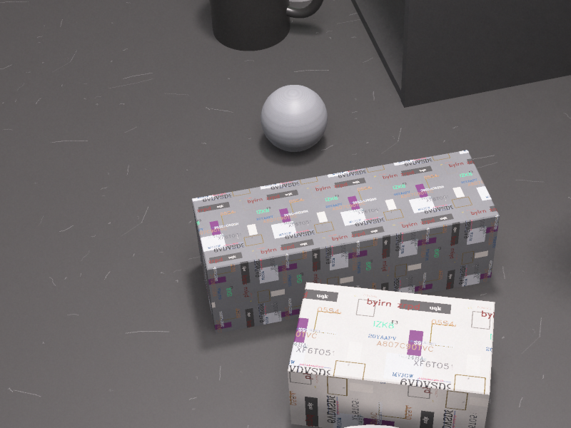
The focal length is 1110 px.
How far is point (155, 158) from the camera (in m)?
0.954
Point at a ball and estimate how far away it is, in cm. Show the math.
Position in the image: (294, 118)
Opposite edges: (260, 118), (327, 118)
Size in the image = 327 - 260 = 67 px
True size ≈ 5.6 cm
Distance from the camera = focal length · true size / size in the image = 1110 · 5.6 / 67 = 92.8 cm
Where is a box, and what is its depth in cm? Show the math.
Position in the image: (390, 359)
Opposite edges: (291, 352), (490, 373)
Size in the image = √((490 - 291)² + (373 - 352)²) = 200 px
True size ≈ 12.9 cm
Distance from the camera = focal length · true size / size in the image = 1110 · 12.9 / 200 = 71.6 cm
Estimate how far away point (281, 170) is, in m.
0.938
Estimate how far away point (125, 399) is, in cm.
78.2
